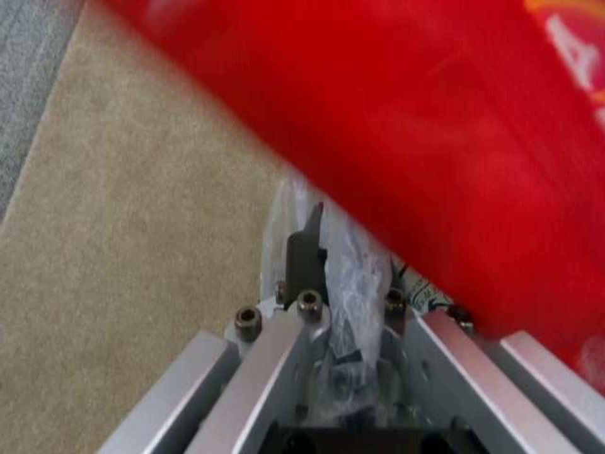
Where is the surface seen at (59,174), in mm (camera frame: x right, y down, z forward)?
(-370, -59, 458)

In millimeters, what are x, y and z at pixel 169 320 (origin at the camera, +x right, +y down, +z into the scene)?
(-184, 97, 421)

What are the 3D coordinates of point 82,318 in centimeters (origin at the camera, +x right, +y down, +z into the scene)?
(-29.3, 9.3, 40.1)

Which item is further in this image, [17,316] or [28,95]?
[28,95]

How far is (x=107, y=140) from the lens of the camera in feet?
1.61

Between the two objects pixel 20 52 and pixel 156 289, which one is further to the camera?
pixel 20 52

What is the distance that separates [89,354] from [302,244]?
0.40 m

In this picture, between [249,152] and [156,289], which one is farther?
[249,152]

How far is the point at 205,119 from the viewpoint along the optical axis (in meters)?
0.54

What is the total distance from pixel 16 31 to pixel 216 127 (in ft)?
1.23

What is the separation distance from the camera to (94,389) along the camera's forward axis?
37.7 centimetres

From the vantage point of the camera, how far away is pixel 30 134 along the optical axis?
47.3 centimetres

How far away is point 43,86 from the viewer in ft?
1.65

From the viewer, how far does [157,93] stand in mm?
537

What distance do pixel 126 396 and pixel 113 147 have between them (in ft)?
0.95

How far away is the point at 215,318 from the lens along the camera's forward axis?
0.43m

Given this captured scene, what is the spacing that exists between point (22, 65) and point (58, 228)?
0.830 feet

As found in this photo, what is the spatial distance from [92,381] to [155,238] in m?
0.16

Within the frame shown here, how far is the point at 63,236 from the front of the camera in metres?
0.43

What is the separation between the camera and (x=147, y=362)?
39.8 centimetres

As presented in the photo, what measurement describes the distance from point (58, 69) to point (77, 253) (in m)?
0.27
